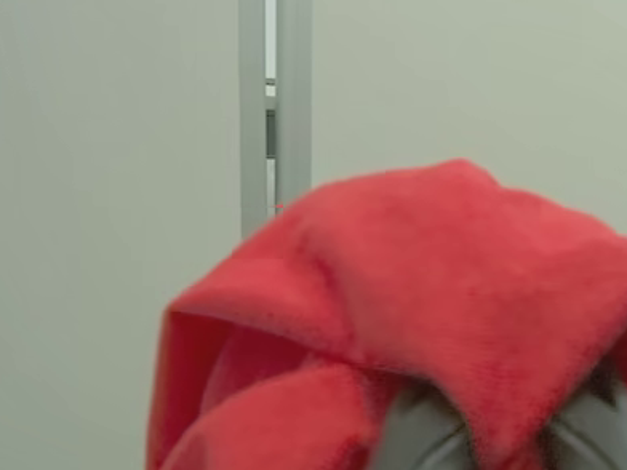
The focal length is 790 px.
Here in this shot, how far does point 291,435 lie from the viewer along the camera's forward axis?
84 millimetres

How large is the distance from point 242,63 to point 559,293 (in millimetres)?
808

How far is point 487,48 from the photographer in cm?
102.0

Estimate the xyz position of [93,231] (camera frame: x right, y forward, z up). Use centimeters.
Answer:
(-19.9, 80.0, 0.3)

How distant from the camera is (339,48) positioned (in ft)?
3.000

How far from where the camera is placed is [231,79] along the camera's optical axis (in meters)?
0.855

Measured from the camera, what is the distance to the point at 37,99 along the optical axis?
0.764 metres

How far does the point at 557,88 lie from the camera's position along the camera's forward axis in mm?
1090

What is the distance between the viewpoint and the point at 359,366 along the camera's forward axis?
0.088m

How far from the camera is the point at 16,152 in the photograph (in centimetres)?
76.0

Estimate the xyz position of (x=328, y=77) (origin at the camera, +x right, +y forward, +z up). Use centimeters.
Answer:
(2.2, 91.1, 17.9)

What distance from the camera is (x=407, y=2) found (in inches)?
37.54

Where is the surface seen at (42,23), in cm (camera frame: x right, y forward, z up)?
(-23.2, 75.9, 18.7)
